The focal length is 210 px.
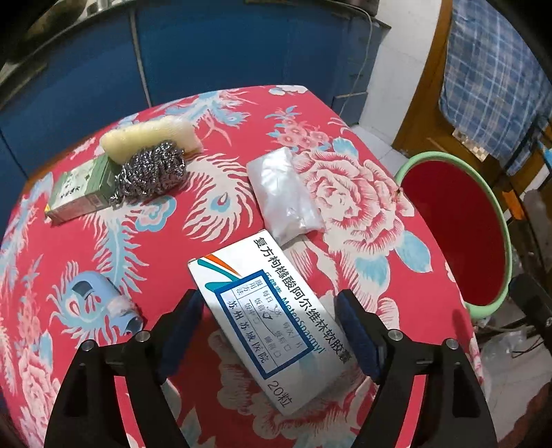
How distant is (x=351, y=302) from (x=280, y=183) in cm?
8.5

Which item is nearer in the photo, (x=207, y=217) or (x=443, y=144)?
(x=207, y=217)

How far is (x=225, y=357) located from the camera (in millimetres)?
104

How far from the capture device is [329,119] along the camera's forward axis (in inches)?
9.17

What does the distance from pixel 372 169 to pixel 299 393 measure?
0.647 ft

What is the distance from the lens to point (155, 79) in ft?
1.176

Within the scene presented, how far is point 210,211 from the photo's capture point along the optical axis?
153 millimetres

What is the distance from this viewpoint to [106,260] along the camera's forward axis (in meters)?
0.129

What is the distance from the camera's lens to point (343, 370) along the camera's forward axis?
0.097m

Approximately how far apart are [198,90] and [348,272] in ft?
1.973

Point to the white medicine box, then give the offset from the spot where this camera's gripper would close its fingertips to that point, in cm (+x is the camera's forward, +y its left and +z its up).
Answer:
(273, 321), offset (-2.3, -0.1, -1.1)

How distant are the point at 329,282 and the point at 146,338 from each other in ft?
0.350

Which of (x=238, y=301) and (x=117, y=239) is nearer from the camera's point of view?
(x=238, y=301)

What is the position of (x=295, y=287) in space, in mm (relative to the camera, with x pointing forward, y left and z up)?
(120, -14, -29)

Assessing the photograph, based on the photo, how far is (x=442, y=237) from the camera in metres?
0.347

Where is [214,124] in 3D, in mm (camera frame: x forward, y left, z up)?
(216, 65, 128)

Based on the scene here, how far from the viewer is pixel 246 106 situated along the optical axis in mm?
242

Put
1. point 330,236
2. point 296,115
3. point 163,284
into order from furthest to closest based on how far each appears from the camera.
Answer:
1. point 296,115
2. point 330,236
3. point 163,284
